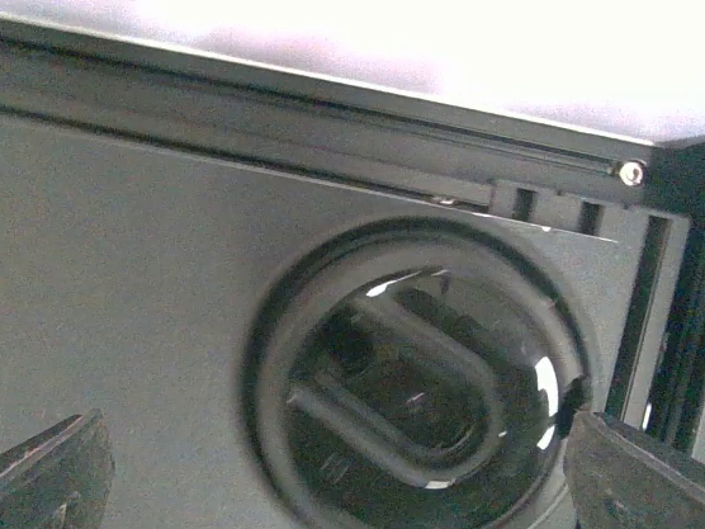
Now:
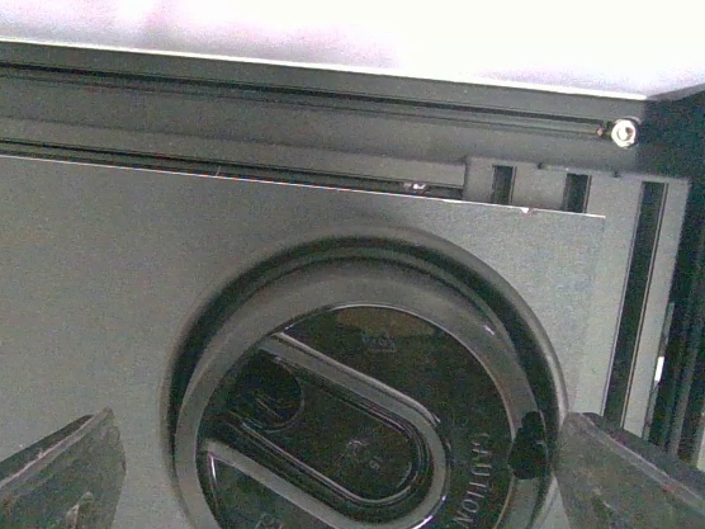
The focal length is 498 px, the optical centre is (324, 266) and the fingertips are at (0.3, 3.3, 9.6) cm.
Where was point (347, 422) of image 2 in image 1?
[412, 378]
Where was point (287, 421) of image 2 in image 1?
[359, 374]
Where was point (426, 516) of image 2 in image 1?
[475, 469]
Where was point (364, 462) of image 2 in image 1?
[425, 416]
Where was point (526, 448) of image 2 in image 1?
[569, 411]
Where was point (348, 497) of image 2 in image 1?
[407, 447]
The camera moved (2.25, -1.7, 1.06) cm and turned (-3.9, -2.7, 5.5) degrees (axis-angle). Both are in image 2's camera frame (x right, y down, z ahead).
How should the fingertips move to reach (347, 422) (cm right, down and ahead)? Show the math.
Same point in image 1: (412, 378)
Lens distortion: small
Corrected for the turn = (412, 378) rotated by (3.9, 2.7, -5.5) degrees = (444, 334)
Shift in x = 444 − 347 = 97 px
Pixels from centre = 444 − 324 = 120 px
Depth = (focal length × move right − pixels from centre × move ahead) / shift = (498 × 2.25 − 120 × 1.06) / 97 = (1120.5 − 127.2) / 97 = 993.3 / 97 = 10.2 cm
Right of the camera = (x − centre x) × depth / focal length = (347 − 324) × 10.2 / 498 = 0.5 cm
Down from the camera = (y − centre y) × depth / focal length = (422 − 266) × 10.2 / 498 = 3.2 cm
From the fingertips = (right, down, depth) − fingertips = (0.5, 3.2, 10.2) − (0.3, 3.3, 9.6) = (0.2, -0.1, 0.6) cm
Between the fingers? maybe
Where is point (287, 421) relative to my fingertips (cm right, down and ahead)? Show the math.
Same point in image 1: (359, 374)
Lens distortion: small
Corrected for the turn = (359, 374) rotated by (3.9, 2.7, -5.5) degrees = (391, 335)
Shift in x = 391 − 287 = 104 px
Pixels from centre = 391 − 324 = 67 px
Depth = (focal length × move right − pixels from centre × move ahead) / shift = (498 × 2.25 − 67 × 1.06) / 104 = (1120.5 − 71.02) / 104 = 1049.48 / 104 = 10.1 cm
Right of the camera = (x − centre x) × depth / focal length = (287 − 324) × 10.1 / 498 = -0.8 cm
Down from the camera = (y − centre y) × depth / focal length = (421 − 266) × 10.1 / 498 = 3.1 cm
From the fingertips = (right, down, depth) − fingertips = (-0.8, 3.1, 10.1) − (0.3, 3.3, 9.6) = (-1.1, -0.2, 0.5) cm
Between the fingers? maybe
